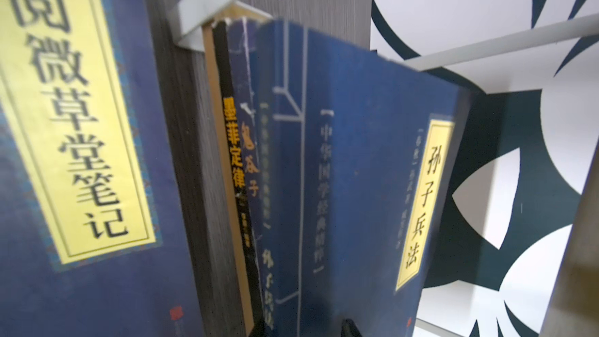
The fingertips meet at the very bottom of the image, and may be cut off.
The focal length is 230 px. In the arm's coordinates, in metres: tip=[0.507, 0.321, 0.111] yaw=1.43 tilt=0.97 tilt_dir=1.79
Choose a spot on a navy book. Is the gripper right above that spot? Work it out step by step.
Navy book: pixel (371, 171)
Spot straight below the gripper: (309, 330)
Gap right in the image ≈ 0.019 m
Gap up in the image ≈ 0.061 m
Image right, in the arm's axes = (cos(yaw), sin(yaw)) = (cos(1.43), sin(1.43)) = (0.140, 0.990)
Image up, in the arm's axes = (-sin(yaw), cos(yaw)) = (-0.990, 0.140)
Move = gap right · image right + gap up · image up = 0.019 · (0.140, 0.990) + 0.061 · (-0.990, 0.140) = (-0.058, 0.027) m
Goal = tip + move = (0.507, 0.321) + (-0.058, 0.027) = (0.449, 0.348) m
Distance to move = √((-0.058)² + 0.027²) = 0.064 m
Lined up (within 0.02 m)? 0.064 ≥ 0.02, so no
